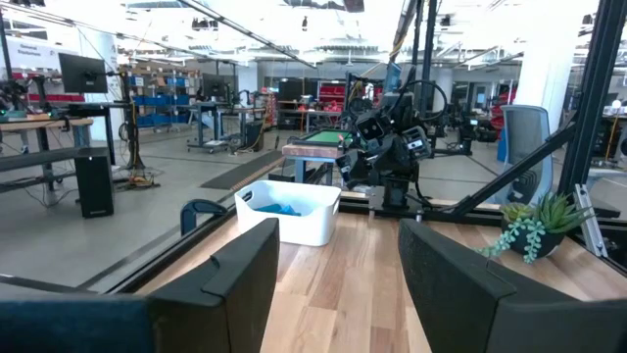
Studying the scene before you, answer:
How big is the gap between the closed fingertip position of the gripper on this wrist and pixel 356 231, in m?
0.573

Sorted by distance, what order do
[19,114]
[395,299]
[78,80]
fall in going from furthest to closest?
1. [78,80]
2. [19,114]
3. [395,299]

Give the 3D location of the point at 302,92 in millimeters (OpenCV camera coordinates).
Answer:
(-214, -1397, 5109)

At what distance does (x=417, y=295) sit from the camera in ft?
0.301

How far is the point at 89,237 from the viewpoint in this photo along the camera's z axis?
2655 mm

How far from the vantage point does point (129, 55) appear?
505.5 cm

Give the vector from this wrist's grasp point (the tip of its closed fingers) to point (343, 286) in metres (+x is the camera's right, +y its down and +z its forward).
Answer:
(0.031, 0.139, 0.359)

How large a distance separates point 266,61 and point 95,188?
3291 millimetres

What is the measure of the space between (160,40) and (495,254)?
585.6 cm

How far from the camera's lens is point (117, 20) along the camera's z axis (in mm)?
4843

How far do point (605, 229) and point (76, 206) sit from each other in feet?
13.570

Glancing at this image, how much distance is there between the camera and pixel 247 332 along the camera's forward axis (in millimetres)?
68

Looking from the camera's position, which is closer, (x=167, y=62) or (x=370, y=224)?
(x=370, y=224)

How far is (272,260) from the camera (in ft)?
0.296

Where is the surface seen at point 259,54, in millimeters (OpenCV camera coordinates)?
(-923, -2046, 5178)

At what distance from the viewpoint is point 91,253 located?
2405 mm

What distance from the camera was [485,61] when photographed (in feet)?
15.067

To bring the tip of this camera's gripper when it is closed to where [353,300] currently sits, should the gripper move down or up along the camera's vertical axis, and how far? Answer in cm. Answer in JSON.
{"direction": "down", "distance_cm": 14.8}

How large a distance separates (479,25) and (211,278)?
5.423 metres

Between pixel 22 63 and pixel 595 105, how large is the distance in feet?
15.824

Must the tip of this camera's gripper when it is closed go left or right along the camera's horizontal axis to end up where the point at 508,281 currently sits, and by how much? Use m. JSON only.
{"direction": "right", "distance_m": 0.030}

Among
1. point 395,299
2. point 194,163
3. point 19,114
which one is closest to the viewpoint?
point 395,299

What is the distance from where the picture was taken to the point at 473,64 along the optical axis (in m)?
4.630

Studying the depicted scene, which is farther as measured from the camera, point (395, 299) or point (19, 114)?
point (19, 114)

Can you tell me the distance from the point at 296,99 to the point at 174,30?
2263 millimetres

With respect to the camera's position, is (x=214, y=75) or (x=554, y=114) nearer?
(x=554, y=114)

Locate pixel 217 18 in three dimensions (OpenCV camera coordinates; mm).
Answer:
(-1523, -2518, 4921)
